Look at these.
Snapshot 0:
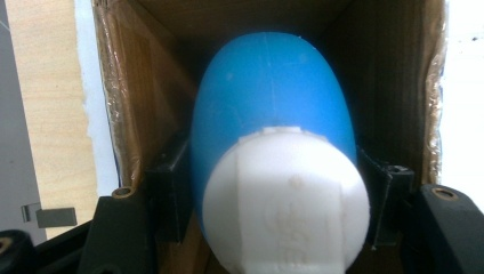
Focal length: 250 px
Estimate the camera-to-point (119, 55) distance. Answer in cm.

7.7 cm

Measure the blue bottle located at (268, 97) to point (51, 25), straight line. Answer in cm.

30.5 cm

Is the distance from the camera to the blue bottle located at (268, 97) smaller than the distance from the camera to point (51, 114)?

Yes

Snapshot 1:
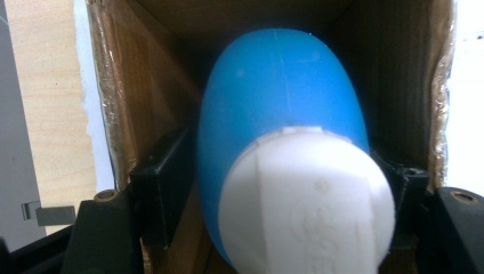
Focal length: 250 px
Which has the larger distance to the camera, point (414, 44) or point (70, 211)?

Point (70, 211)

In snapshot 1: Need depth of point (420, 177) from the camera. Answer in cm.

6.3 cm

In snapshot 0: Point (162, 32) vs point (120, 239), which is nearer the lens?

Point (120, 239)

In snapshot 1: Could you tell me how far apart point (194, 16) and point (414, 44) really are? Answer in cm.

8.5 cm

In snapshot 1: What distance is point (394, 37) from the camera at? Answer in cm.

8.5 cm

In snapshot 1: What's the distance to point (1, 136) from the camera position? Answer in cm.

39.4 cm

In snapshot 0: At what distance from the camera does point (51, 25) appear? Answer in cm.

26.0 cm

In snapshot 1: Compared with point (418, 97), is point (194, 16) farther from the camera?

Yes

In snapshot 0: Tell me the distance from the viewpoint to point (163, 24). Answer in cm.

10.6 cm

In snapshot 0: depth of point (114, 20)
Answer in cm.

7.6 cm

